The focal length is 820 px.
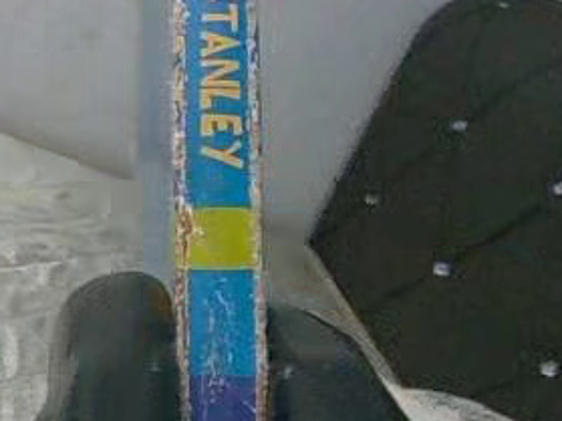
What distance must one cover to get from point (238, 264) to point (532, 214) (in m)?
1.038

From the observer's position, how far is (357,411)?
0.071 meters

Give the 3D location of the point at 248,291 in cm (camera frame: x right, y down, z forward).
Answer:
(-0.3, 0.7, 7.4)

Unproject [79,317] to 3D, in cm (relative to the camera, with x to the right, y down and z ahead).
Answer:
(-2.1, 1.1, 8.2)

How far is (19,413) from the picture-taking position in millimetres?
710

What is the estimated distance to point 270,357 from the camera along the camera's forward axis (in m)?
0.076

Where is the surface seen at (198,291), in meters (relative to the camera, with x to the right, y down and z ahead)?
(-0.007, 0.007, 0.074)

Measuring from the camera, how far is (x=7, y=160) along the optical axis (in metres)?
1.254

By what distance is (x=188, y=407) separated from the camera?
6.9 centimetres

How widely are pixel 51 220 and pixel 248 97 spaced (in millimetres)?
1091

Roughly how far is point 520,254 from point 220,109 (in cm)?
102.1

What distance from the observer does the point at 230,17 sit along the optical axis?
88 mm

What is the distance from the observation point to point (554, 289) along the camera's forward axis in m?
0.992

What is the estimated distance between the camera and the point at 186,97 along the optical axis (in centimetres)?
8.3

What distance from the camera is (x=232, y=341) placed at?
0.235ft
